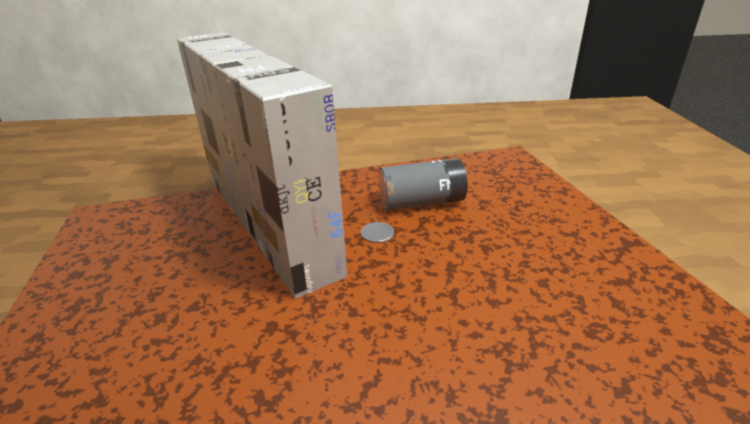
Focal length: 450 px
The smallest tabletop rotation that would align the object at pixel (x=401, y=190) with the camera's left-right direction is 12°.
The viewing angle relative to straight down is 58°.
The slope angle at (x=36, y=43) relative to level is 90°.
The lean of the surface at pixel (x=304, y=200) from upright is 0°.
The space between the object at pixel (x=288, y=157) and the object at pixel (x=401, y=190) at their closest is 5.8 cm.
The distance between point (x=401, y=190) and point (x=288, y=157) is 12.2 cm.
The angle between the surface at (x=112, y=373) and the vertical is 90°.
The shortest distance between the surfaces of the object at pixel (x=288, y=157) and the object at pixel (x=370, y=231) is 2.9 cm.
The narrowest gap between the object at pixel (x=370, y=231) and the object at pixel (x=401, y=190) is 1.2 cm.
